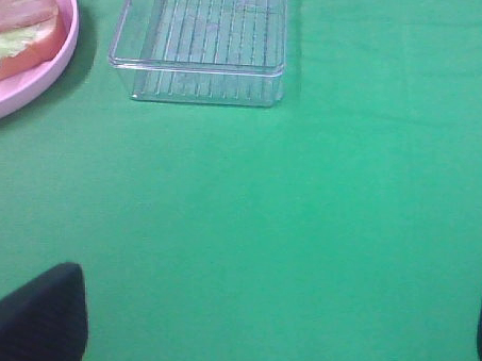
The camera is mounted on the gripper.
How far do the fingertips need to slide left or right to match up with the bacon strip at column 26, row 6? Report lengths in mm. left by 207 mm
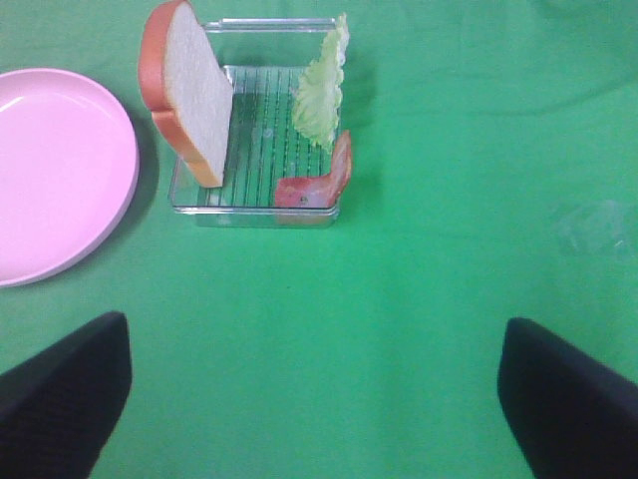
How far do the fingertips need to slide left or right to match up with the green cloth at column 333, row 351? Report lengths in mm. right by 15 mm
